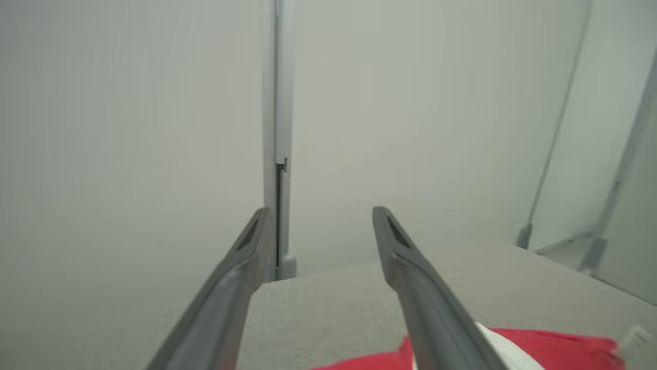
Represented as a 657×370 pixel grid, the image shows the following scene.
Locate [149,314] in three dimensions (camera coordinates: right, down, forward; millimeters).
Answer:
(-214, 143, 292)

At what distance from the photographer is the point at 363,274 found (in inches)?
15.21

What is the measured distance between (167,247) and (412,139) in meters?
0.671

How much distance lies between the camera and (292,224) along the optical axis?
65.3 centimetres

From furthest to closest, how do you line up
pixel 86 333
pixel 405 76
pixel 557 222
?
pixel 557 222 → pixel 405 76 → pixel 86 333

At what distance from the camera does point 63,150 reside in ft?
1.439

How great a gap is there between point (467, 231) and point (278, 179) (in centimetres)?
70.1

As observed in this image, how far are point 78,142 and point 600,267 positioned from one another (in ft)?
5.427

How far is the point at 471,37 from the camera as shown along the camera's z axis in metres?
0.665

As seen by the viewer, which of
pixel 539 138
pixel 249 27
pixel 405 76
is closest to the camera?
pixel 249 27

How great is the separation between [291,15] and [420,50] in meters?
0.330

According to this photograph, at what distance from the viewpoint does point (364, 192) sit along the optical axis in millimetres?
696

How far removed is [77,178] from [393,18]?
2.459 ft

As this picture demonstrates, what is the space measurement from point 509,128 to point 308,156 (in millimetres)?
687

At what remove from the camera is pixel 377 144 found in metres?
0.664

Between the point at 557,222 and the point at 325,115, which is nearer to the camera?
the point at 325,115

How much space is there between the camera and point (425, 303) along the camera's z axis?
6.5cm

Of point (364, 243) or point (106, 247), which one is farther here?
point (364, 243)

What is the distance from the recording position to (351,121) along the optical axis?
0.621 metres

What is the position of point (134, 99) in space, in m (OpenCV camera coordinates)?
(-0.364, -0.181, 0.460)

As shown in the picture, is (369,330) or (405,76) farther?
(405,76)

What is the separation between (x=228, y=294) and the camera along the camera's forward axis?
0.227 feet

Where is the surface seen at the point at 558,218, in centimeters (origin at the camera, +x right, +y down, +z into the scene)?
(103.4, 10.3, 109.2)
